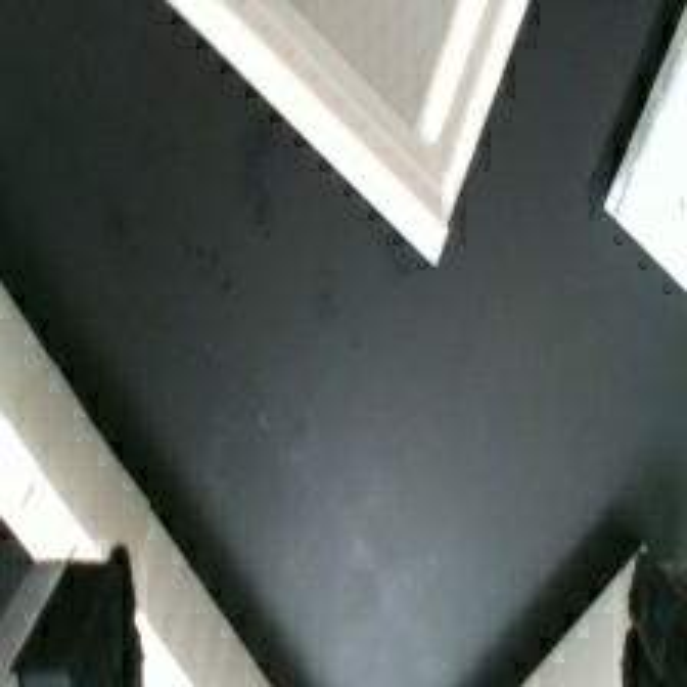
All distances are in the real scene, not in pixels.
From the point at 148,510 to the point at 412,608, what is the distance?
117mm

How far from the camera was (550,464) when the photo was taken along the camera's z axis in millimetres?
199

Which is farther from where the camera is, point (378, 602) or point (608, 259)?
point (378, 602)

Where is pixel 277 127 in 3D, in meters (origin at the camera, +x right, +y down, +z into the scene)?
(-0.026, -0.043, 0.177)

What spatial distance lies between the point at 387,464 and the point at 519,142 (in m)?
0.087

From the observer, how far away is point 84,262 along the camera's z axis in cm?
19.0

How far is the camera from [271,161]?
18.0 cm

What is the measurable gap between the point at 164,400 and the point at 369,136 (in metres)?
0.122

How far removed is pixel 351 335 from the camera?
192 mm

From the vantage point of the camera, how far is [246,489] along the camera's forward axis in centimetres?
20.7

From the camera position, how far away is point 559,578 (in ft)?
0.687

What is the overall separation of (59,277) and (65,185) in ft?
0.070

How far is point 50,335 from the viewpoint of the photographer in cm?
19.6

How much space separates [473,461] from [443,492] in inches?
0.58

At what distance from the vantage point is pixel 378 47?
0.169m

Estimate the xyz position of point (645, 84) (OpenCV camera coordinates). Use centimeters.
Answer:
(10.4, -5.0, 16.9)

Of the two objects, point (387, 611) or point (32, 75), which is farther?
point (387, 611)

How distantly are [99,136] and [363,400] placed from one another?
0.375 ft

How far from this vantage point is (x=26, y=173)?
0.184m

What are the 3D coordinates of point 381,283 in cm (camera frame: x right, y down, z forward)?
(1.3, -1.2, 18.7)
